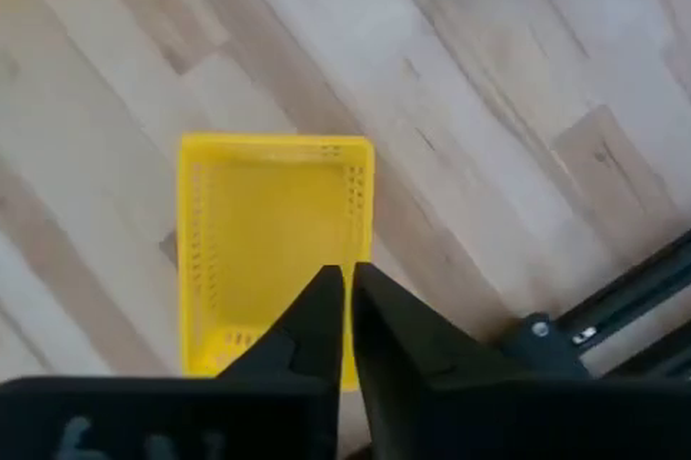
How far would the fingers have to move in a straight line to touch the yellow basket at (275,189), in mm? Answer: I'd put it at 219mm.
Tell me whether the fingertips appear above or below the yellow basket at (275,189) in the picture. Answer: The fingertips appear below the yellow basket at (275,189) in the picture.
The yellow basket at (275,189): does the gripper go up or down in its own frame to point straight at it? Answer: It's down in the gripper's frame.
